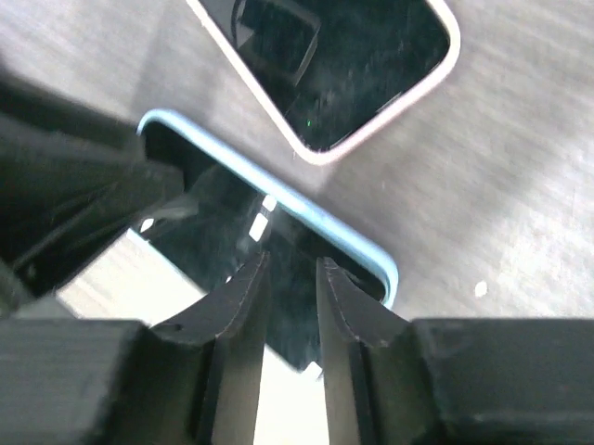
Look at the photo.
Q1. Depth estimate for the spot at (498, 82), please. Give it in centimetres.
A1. Approximately 13.5 centimetres.

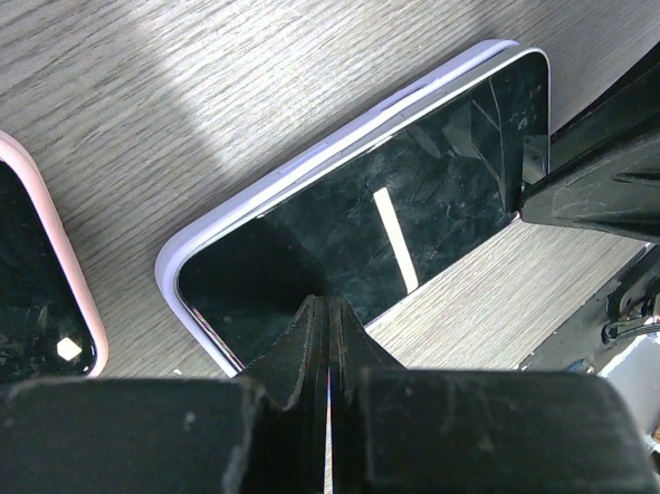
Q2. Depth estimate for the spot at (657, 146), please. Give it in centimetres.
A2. Approximately 14.3 centimetres.

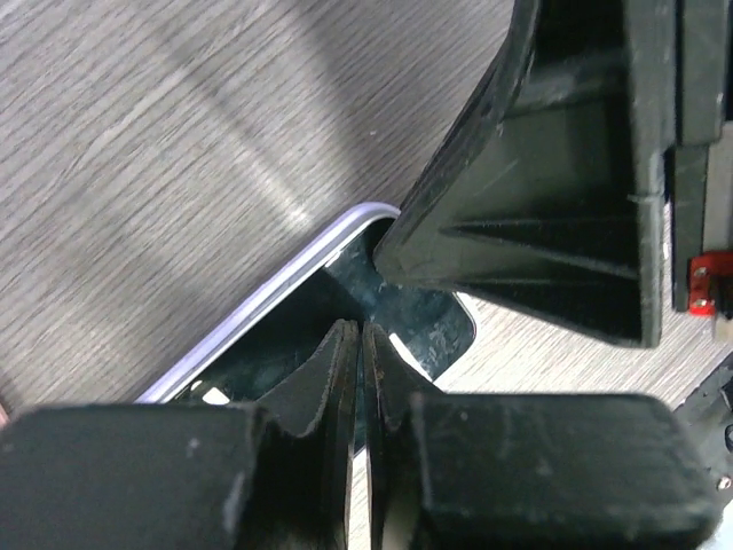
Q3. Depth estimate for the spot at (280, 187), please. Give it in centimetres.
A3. Approximately 14.8 centimetres.

